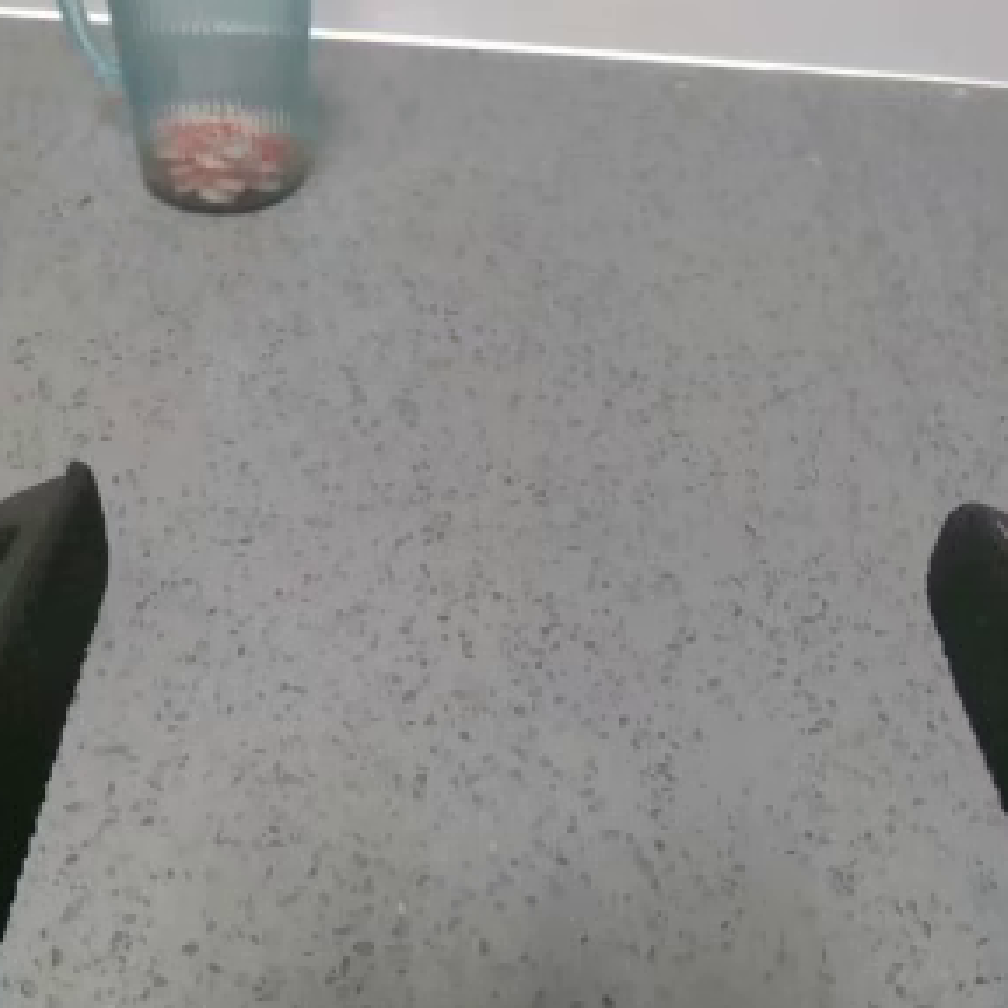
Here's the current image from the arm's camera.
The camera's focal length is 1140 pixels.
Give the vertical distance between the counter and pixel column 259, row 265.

approx. 0mm

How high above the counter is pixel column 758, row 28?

approx. 21mm

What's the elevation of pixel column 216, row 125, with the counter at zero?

approx. 40mm

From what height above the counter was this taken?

approx. 252mm

